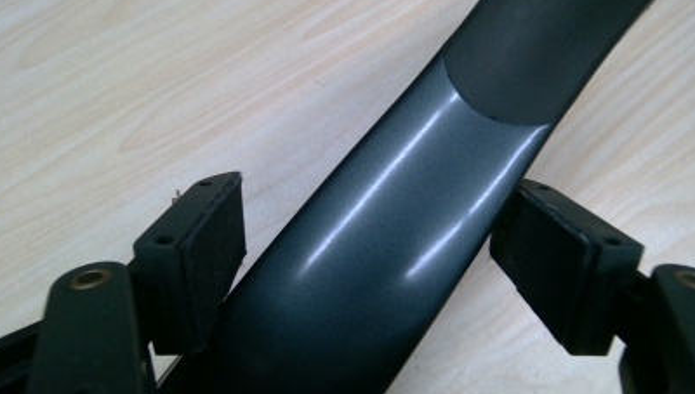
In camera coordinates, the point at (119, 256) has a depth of 5.9 in.
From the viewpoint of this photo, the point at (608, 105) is 6.9 in away.
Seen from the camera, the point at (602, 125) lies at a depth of 6.7 in.
